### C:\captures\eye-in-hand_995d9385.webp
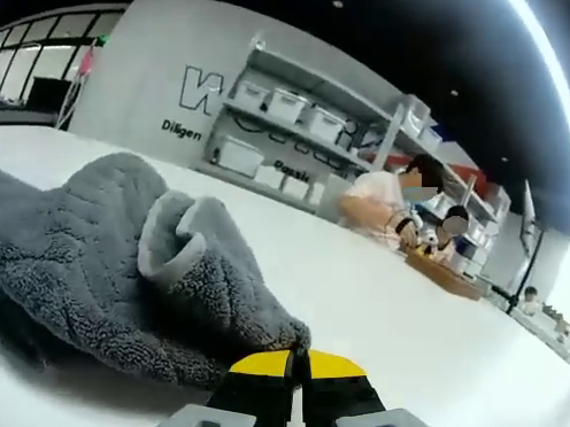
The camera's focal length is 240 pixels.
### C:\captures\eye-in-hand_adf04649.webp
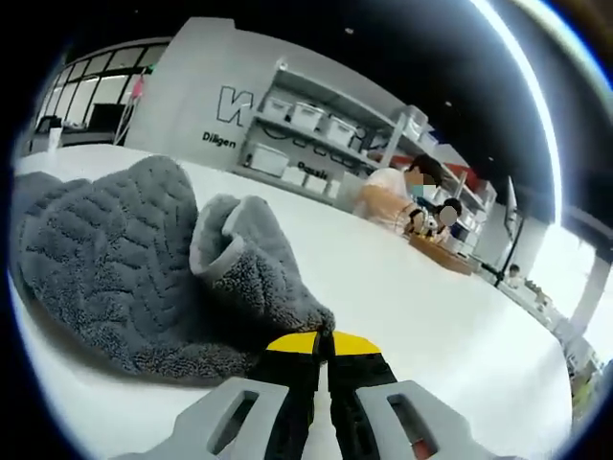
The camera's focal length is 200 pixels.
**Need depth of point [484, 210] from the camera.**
Around 3.338 m.

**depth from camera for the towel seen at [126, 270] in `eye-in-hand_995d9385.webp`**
Around 0.103 m.

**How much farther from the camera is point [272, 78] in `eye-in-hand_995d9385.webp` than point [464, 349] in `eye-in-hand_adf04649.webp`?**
2.165 m.

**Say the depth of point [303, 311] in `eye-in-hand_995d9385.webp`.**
Around 0.215 m.

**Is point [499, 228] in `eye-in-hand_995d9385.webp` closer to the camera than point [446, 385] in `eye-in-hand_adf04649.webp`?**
No.

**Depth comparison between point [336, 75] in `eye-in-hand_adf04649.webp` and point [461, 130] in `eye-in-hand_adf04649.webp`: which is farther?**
Point [461, 130] in `eye-in-hand_adf04649.webp`.

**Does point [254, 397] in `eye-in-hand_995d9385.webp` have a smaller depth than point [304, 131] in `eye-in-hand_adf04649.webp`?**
Yes.

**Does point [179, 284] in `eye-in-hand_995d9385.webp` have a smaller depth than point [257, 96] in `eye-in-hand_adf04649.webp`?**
Yes.

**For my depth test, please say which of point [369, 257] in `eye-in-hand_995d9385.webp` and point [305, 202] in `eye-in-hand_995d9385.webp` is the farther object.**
Point [305, 202] in `eye-in-hand_995d9385.webp`.

